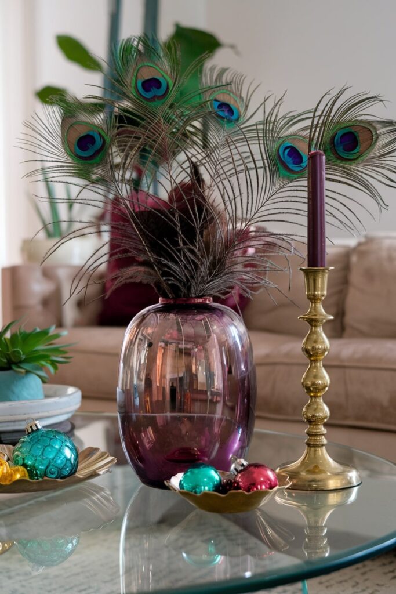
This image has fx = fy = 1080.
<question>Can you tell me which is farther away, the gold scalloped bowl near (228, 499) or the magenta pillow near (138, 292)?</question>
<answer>the magenta pillow</answer>
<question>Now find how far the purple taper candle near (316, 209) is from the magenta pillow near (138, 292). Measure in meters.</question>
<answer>about 1.8 metres</answer>
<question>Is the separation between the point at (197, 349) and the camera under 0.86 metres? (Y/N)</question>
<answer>N</answer>
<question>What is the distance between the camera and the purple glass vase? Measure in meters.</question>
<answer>about 1.3 metres</answer>
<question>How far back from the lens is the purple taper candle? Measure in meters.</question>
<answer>about 1.3 metres</answer>
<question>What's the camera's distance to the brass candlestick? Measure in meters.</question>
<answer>about 1.4 metres</answer>
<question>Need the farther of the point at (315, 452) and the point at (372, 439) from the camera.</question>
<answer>the point at (372, 439)</answer>
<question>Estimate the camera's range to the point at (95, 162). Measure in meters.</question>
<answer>about 1.4 metres</answer>
